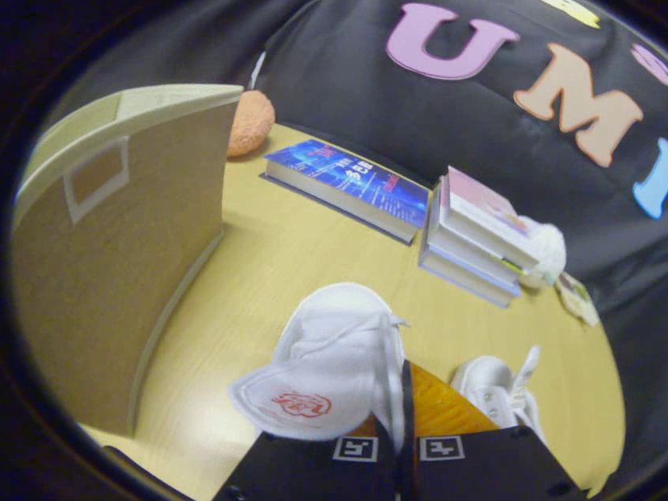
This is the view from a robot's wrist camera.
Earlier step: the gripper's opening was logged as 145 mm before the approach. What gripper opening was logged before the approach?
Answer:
145 mm
Looking from the camera, how much further away is pixel x=607, y=211 than pixel x=435, y=336 in metres?
Answer:
0.175 m
In this photo, does the wooden table at x=264, y=273 lie less than 0.5 m from the point the shot was taken from?
Answer:
yes
Which is more close to camera, pixel x=263, y=301 or the orange fuzzy ball at x=250, y=123?
Answer:
pixel x=263, y=301
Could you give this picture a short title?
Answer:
Gripper working above a cluttered tabletop
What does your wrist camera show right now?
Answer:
A gripper with marked jaws reaches over a light wooden table holding white shoes, books, a tan box-like object and a fuzzy orange item, with large colourful letters on a black cloth behind.
Less than 0.21 m from the camera: is that where the blue book at x=353, y=181 is?
Answer:
no
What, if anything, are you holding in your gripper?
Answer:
A piece of white fabric with a red printed design appears to be held between the jaws.
